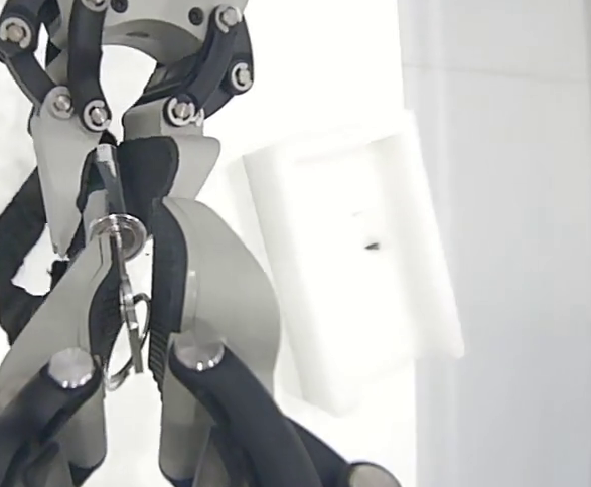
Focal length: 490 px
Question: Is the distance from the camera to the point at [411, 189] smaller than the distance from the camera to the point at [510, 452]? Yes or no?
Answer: yes

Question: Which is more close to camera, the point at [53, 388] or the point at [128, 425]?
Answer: point at [53, 388]

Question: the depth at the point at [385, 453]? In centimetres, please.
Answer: 56.0

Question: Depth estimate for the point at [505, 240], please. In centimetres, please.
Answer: 162.8

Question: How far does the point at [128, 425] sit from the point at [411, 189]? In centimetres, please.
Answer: 34.3

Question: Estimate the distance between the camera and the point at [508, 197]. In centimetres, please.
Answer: 162.9

